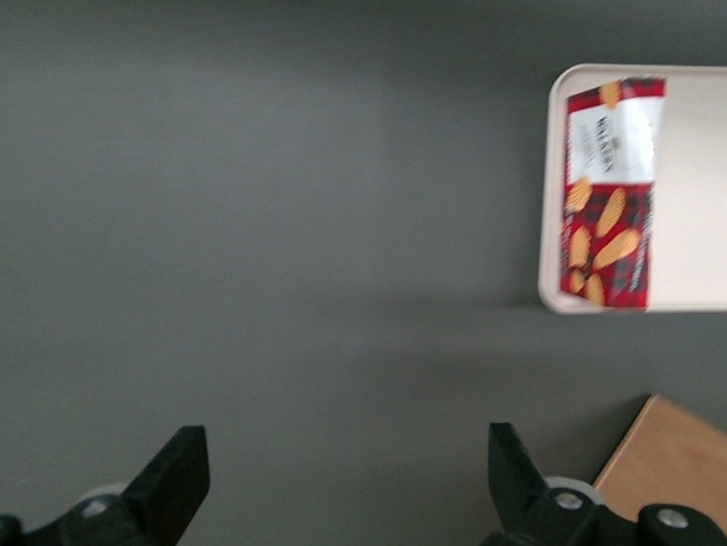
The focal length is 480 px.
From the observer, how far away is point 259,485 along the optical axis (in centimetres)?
56.5

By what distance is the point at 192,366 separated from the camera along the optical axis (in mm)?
539

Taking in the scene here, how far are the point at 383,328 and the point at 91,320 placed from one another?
1.043 ft

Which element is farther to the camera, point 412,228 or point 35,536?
point 412,228

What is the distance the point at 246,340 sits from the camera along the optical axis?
537 mm

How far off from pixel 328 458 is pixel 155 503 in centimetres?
47.4

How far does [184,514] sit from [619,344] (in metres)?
0.548

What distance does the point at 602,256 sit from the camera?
46.2 cm

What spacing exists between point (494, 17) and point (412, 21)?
0.085 m

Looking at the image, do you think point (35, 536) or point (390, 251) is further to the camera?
point (390, 251)

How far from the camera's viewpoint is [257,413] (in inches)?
21.67

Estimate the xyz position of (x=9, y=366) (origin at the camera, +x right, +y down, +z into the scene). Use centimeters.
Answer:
(-38.4, 10.2, 53.2)

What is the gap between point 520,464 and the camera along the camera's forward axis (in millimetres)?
118

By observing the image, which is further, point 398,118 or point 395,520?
point 395,520

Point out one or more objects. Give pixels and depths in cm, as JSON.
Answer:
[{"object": "tray", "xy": [718, 180], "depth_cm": 52.5}, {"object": "box", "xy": [612, 214], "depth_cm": 44.7}]

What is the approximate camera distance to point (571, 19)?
0.494 m

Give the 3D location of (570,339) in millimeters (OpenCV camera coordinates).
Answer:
(240, 77, 550)

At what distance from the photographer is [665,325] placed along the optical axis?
55.1cm
